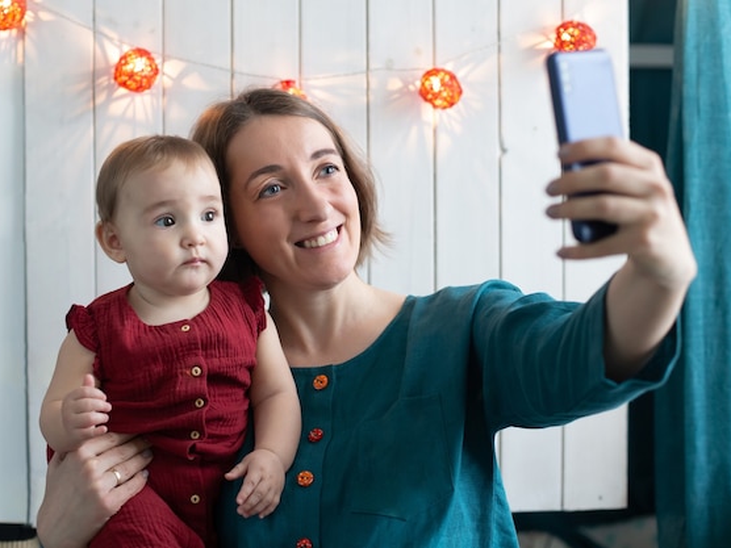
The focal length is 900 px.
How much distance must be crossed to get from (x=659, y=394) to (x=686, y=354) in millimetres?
213

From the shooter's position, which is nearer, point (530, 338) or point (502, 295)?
point (530, 338)

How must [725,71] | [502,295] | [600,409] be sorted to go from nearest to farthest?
1. [600,409]
2. [502,295]
3. [725,71]

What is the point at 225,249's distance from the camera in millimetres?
1336

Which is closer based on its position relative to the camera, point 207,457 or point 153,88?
point 207,457

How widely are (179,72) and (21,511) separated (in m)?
1.13

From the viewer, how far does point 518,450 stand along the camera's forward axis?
7.55 feet

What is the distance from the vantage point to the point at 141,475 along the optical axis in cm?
129

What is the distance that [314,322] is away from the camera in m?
1.49

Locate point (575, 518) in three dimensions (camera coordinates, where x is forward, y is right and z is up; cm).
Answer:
(233, 54, -63)

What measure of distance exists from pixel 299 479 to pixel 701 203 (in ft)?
4.04

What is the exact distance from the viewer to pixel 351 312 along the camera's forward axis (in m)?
1.49

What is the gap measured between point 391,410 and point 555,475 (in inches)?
44.9

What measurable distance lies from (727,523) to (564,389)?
1328 millimetres

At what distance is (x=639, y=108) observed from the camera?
96.1 inches

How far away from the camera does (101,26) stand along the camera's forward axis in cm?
216

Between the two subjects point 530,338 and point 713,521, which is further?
point 713,521

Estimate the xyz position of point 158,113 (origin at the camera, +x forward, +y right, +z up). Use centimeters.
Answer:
(218, -50, 39)

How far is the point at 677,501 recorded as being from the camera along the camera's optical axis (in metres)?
2.19

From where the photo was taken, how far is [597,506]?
7.64ft

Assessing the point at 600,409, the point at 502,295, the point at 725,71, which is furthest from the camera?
the point at 725,71

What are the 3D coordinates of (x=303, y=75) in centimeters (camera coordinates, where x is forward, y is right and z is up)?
(223, -15, 49)

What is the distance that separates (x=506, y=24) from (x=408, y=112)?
0.34 metres
